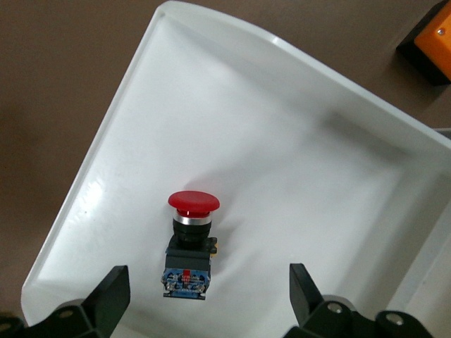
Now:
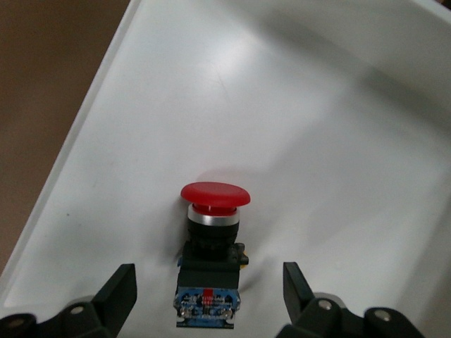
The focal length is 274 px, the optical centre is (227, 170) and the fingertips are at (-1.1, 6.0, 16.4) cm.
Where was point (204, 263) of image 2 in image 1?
[184, 251]
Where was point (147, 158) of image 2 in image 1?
[145, 171]
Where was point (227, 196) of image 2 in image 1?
[201, 204]
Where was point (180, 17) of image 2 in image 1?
[171, 65]
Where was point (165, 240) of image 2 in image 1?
[157, 232]
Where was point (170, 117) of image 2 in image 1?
[163, 141]
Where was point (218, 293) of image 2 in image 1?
[193, 274]
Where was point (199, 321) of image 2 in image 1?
[179, 293]
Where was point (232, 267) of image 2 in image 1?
[204, 256]
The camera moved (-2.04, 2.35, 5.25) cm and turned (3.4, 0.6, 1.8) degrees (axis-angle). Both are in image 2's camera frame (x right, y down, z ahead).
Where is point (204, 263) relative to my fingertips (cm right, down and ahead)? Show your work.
Match in image 1: (184, 251)
Lens distortion: small
Without the rotation = (184, 251) rotated by (-3.4, -0.6, -1.8) degrees = (183, 271)
Parallax in x = 183 − 204 = -21 px
Pixels from centre = 183 − 227 = -44 px
Depth = (focal length × move right − pixels from centre × move ahead) ÷ parallax = (274 × (-2.04) − (-44) × 5.25) ÷ (-21) = (-558.96 − (-231)) ÷ (-21) = -327.96 ÷ (-21) = 15.6 cm
Right of the camera = (x − centre x) × depth ÷ focal length = (204 − 227) × 15.6 ÷ 274 = -1.3 cm
Down from the camera = (y − centre y) × depth ÷ focal length = (263 − 170) × 15.6 ÷ 274 = 5.3 cm
From the fingertips = (right, down, depth) − fingertips = (-1.3, 5.3, 15.6) − (-1.1, 6.0, 16.4) = (-0.2, -0.7, -0.8) cm
If I closed now, would that point be between the fingertips? yes
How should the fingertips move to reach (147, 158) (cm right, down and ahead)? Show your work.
Match in image 1: (145, 171)
Lens distortion: small
Without the rotation = (145, 171) rotated by (-3.4, -0.6, -1.8) degrees = (142, 190)
Parallax in y = 190 − 158 = 32 px
Pixels from centre = 190 − 170 = 20 px
Depth = (focal length × move down − pixels from centre × move ahead) ÷ parallax = (274 × 2.35 − 20 × 5.25) ÷ 32 = (643.9 − 105) ÷ 32 = 538.9 ÷ 32 = 16.8 cm
Right of the camera = (x − centre x) × depth ÷ focal length = (147 − 227) × 16.8 ÷ 274 = -4.9 cm
Down from the camera = (y − centre y) × depth ÷ focal length = (158 − 170) × 16.8 ÷ 274 = -0.7 cm
From the fingertips = (right, down, depth) − fingertips = (-4.9, -0.7, 16.8) − (-1.1, 6.0, 16.4) = (-3.8, -6.7, 0.4) cm
If I closed now, would that point be between the fingertips? no
